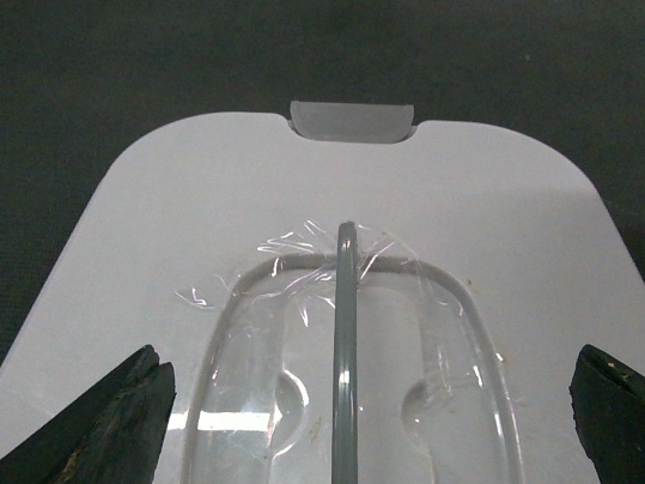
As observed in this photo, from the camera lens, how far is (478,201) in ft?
0.677

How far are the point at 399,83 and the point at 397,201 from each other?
15.2cm

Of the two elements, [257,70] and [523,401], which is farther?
[257,70]

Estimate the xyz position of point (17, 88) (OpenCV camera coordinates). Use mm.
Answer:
(-194, -98, 310)

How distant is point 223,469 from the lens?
13.4 centimetres

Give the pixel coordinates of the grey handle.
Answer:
[344, 368]

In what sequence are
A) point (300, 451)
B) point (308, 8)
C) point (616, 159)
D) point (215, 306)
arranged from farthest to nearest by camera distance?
point (308, 8)
point (616, 159)
point (215, 306)
point (300, 451)

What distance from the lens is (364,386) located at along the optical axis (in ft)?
0.510

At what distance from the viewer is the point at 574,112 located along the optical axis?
0.306m

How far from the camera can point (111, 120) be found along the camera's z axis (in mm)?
288

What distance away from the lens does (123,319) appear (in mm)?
165

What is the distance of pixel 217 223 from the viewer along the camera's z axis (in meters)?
0.195

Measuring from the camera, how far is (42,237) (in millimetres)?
224

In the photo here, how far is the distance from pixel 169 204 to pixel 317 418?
0.109 metres

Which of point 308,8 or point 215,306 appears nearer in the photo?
point 215,306

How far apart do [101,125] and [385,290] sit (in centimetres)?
20.3

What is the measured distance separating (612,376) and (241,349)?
0.111 meters

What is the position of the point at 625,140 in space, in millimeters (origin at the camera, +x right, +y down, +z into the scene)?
(184, -62, 291)
